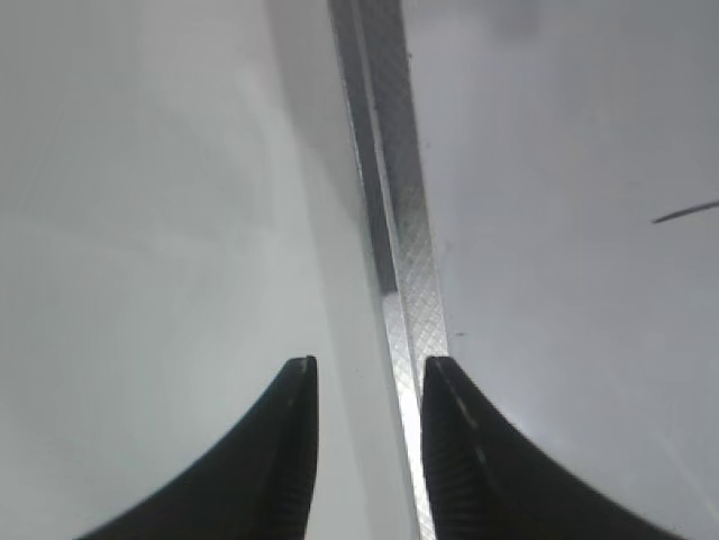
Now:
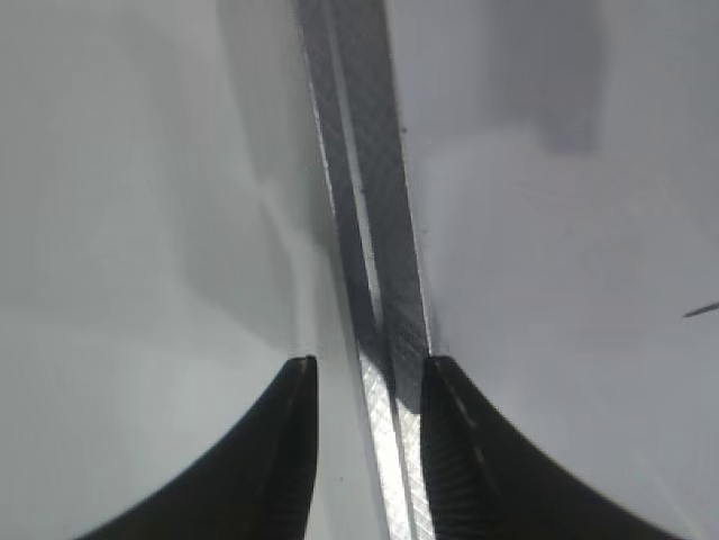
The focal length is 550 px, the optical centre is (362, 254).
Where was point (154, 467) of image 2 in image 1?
[220, 378]
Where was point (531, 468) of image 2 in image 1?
on the gripper
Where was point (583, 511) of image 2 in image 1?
on the gripper
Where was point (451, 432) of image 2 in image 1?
on the gripper
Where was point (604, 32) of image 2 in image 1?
out of view
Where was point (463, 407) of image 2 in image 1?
on the gripper
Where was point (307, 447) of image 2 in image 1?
on the gripper
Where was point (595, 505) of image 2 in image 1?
on the gripper
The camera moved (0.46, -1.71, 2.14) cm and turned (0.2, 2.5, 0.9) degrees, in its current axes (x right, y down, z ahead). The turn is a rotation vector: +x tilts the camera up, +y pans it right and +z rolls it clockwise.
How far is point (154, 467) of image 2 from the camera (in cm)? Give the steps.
Match in image 1: (220, 378)
Lens distortion: small
Without the rotation = (220, 378) rotated by (-0.2, -2.5, -0.9) degrees = (196, 384)
Disparity in y = 384 - 467 = -83 px
Pixels from centre = 384 - 254 = 130 px
Depth = (focal length * move down - pixels from centre * move ahead) / disparity = (550 * (-1.71) - 130 * 2.14) / (-83) = (-940.5 - 278.2) / (-83) = -1218.7 / (-83) = 14.7 cm
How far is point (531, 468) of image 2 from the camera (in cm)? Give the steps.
Match in image 1: it moves with the camera, so can't triangulate
Depth ~ 7.6 cm
